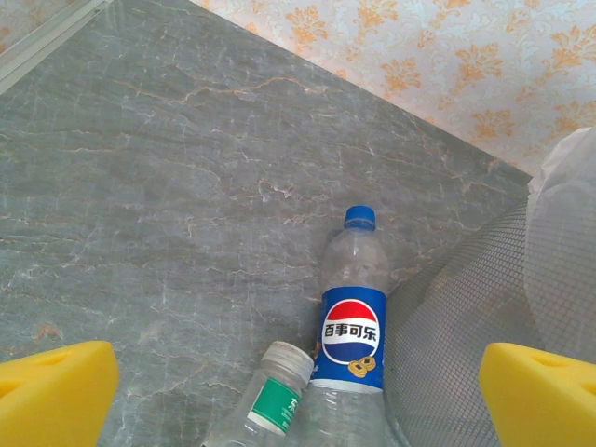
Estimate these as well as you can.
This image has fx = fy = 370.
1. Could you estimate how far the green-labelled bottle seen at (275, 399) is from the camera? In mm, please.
Roughly 264 millimeters from the viewpoint.
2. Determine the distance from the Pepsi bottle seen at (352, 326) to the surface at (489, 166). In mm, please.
Looks like 358 millimeters.
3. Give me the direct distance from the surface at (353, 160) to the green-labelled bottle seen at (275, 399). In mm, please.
288 millimeters
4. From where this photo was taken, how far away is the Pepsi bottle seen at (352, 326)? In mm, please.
It's about 293 millimeters away.
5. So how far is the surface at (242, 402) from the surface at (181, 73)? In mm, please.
Straight line: 363 millimeters.
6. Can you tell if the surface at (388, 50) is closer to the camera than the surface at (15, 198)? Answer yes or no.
No.
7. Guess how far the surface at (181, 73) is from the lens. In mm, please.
Looks like 432 millimeters.
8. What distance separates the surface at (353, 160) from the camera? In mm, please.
Estimated at 448 millimeters.
